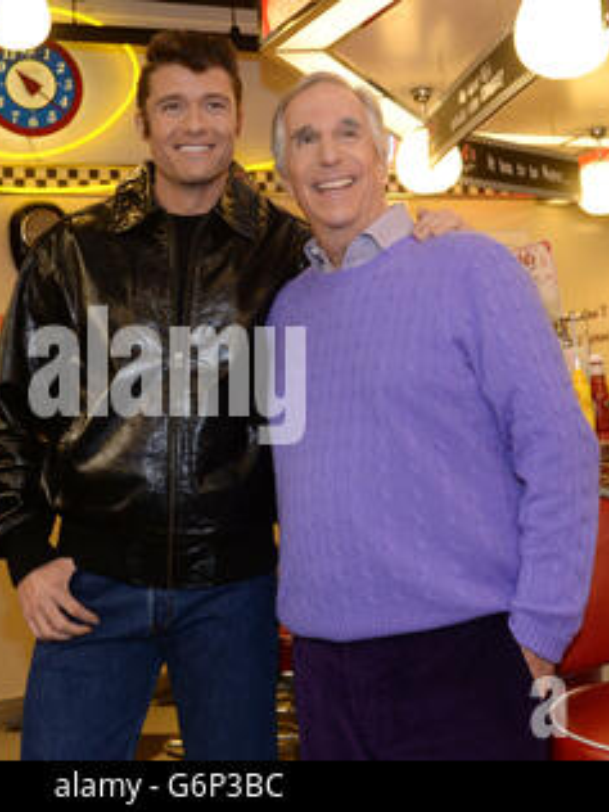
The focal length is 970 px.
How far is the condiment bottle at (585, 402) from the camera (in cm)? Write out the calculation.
Edge pixels: (578, 366), (593, 429)
True size ~ 19.4 cm
Size in pixels = sqrt((593 - 578)**2 + (429 - 366)**2) = 65 px
Depth = focal length * true size / size in pixels = 970 * 19.4 / 65 = 289.5 cm
